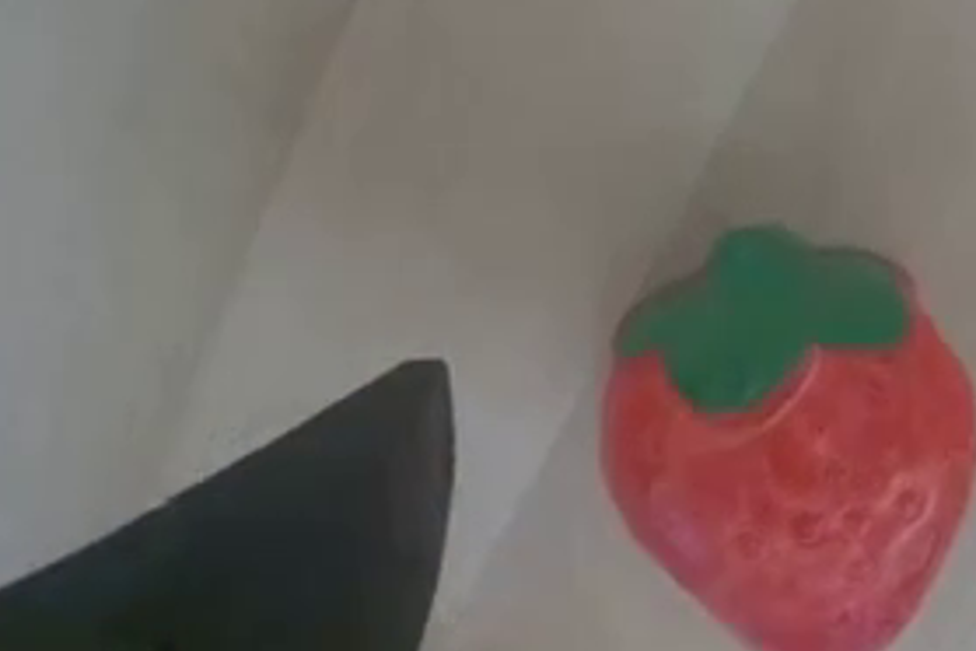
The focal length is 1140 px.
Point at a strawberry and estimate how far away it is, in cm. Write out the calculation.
Location: (785, 397)
Edges: (659, 295), (936, 572)
Apparent size = √((936 - 659)² + (572 - 295)²) = 392 px
True size ≈ 4.2 cm
Depth = focal length · true size / apparent size = 1140 · 4.2 / 392 = 12.2 cm
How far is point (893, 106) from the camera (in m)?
0.142
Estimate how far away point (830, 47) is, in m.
0.139
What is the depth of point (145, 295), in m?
0.143
